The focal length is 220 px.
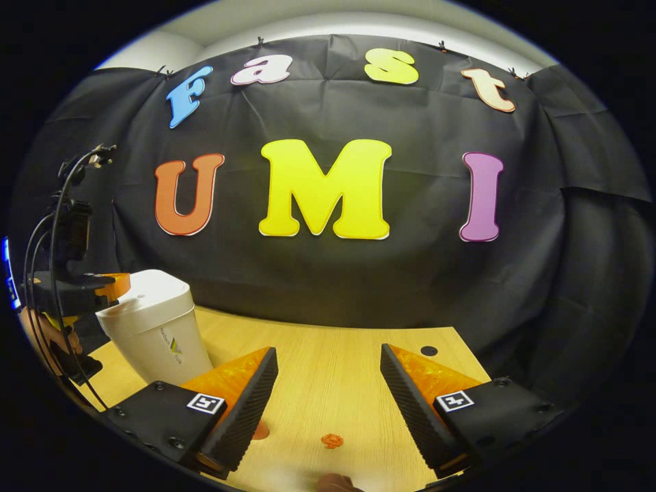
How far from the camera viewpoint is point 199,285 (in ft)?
2.223

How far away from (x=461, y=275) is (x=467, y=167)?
383 mm

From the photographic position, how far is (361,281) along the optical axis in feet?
2.055

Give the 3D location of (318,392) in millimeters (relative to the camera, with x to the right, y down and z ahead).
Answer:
(-22, 378, 395)

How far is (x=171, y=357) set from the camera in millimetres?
284

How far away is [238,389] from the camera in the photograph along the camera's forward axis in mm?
83

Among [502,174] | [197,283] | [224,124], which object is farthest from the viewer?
[197,283]

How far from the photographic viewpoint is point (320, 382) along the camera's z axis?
1.414ft

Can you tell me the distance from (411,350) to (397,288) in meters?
0.222

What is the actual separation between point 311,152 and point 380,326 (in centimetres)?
65.3

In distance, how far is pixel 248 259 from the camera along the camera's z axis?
0.643 m

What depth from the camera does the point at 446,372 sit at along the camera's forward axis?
9.1 cm

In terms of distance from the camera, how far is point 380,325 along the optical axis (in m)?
0.667

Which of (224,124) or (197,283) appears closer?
(224,124)

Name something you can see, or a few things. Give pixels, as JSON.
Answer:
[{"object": "crumpled paper", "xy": [333, 441]}]

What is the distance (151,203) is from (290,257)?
623 millimetres

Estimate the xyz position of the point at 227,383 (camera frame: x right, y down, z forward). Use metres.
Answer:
(-0.054, 0.083, 0.086)

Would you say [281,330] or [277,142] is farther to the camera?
[281,330]
